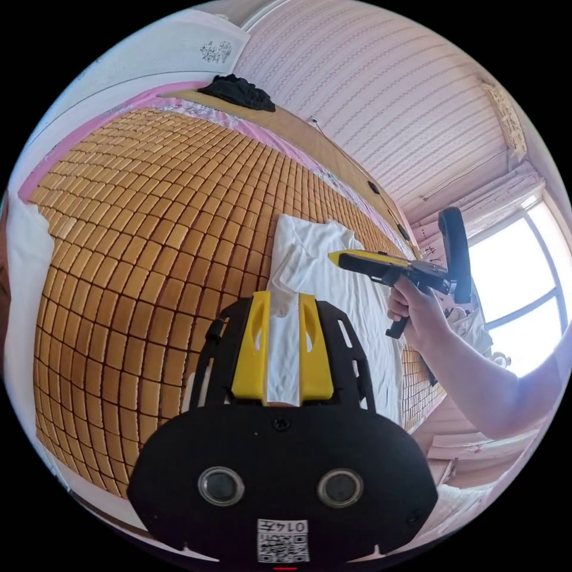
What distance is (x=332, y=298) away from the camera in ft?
1.05

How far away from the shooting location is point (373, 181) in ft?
3.93

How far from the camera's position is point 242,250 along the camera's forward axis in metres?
0.24

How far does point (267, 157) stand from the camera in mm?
390

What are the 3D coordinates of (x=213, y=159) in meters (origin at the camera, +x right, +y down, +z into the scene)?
(-0.162, -0.286, 0.273)

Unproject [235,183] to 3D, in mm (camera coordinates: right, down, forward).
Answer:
(-106, -215, 282)

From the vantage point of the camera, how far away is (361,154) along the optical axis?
1173mm

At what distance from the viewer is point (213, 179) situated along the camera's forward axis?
0.26 metres

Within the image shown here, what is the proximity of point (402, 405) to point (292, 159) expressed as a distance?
34.10 inches

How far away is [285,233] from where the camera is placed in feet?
1.00

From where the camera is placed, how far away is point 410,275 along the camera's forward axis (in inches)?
7.08

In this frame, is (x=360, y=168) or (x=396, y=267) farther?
(x=360, y=168)

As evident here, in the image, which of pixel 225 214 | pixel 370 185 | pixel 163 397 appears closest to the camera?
pixel 163 397

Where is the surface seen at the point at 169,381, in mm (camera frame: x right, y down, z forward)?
(-128, 95, 138)

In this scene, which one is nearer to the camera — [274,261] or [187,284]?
[187,284]

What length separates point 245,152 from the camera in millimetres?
345

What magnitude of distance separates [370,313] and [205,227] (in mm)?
397

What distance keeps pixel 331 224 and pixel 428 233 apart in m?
2.03

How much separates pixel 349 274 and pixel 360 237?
0.725 ft

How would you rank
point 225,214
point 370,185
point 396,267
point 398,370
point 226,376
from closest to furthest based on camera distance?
point 226,376 < point 396,267 < point 225,214 < point 398,370 < point 370,185

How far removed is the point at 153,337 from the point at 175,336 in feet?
0.08

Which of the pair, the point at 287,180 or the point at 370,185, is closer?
the point at 287,180

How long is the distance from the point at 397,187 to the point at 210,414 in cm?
217.1
